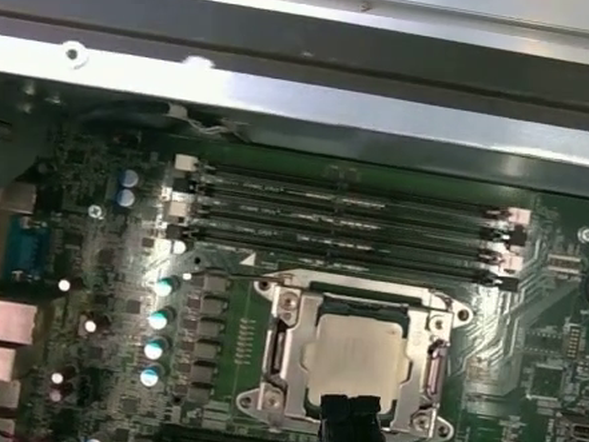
The depth of the motherboard at (529, 381) is two hundred forty-seven millimetres.
The depth of the cpu cover at (355, 357) is two hundred forty millimetres.
The depth of pixel (544, 184) is two hundred twenty-seven millimetres.
